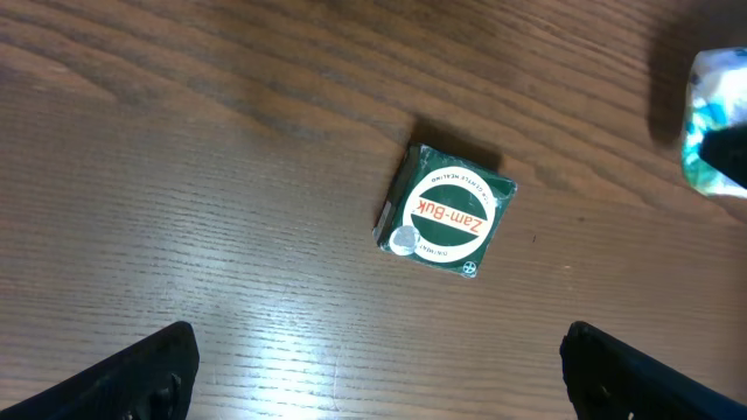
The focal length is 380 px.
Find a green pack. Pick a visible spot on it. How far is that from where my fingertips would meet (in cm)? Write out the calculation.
Where the fingertips would meet: at (372, 345), depth: about 9.5 cm
Green pack: at (449, 196), depth: about 20.9 cm
Ahead = object depth - fingertip depth = 20.9 - 9.5 = 11.4 cm
Right of the fingertips: about 4.1 cm
Down from the fingertips: about -4.2 cm
Distance = sqrt(ahead^2 + right^2 + down^2) = sqrt(11.4^2 + 4.1^2 + (-4.2)^2) = 12.8 cm
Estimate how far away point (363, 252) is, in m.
0.234
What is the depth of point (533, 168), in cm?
24.7
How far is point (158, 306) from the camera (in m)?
0.213
